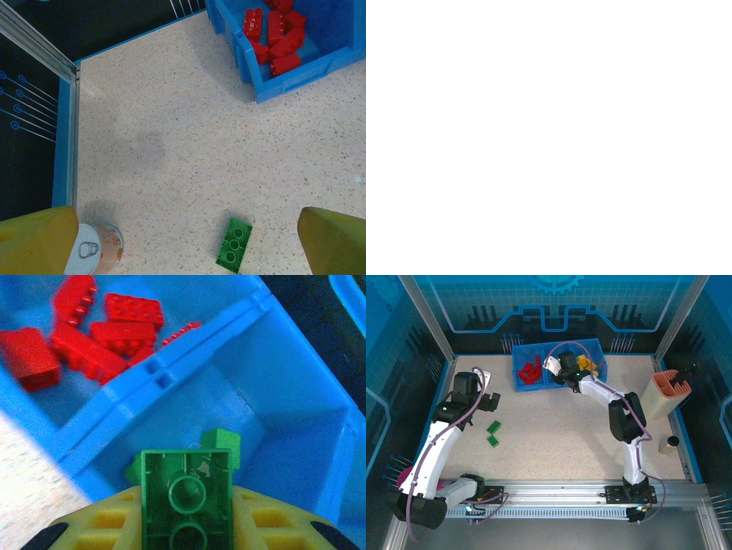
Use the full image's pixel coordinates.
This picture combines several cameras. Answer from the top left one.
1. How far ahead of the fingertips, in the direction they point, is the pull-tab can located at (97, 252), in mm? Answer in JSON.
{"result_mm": 132}
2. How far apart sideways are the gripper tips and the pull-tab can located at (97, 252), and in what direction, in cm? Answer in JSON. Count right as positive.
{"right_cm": -12.3}
